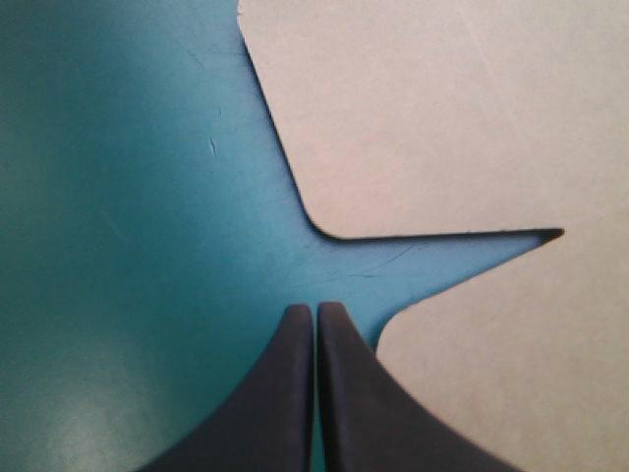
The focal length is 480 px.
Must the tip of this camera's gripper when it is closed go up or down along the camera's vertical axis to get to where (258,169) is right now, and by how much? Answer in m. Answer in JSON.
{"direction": "up", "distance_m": 0.051}

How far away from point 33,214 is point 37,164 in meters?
0.02

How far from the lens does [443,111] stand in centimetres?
22.6

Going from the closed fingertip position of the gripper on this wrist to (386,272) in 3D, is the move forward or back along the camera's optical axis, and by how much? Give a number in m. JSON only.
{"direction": "forward", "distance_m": 0.090}

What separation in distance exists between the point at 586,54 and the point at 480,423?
0.572 ft

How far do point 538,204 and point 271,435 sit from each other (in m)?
0.19

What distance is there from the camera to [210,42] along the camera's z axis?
9.16 inches

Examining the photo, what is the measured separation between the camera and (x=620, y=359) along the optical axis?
7.95 inches

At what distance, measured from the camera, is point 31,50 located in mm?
231

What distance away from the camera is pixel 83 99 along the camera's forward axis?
0.23m

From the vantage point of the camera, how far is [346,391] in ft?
0.26

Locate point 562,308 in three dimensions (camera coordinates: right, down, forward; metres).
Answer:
(0.106, 0.041, 0.206)

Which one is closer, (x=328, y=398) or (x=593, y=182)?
(x=328, y=398)

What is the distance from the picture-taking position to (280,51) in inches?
9.14

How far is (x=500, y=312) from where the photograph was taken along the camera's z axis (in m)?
0.21

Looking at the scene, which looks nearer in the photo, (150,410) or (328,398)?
(328,398)

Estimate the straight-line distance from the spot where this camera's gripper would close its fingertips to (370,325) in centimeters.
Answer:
9.0

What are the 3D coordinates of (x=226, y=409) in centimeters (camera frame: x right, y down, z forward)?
(-1.3, 3.0, 7.4)

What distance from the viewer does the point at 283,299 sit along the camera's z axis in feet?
0.68

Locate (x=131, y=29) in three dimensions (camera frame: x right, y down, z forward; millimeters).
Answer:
(-86, -87, 234)

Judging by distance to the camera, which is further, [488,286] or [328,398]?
[488,286]

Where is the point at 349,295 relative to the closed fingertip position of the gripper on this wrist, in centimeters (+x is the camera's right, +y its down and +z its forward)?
(1.5, 0.4, 8.8)

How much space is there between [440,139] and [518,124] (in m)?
0.04

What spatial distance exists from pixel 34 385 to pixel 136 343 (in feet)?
0.14

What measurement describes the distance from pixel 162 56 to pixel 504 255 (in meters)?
0.18
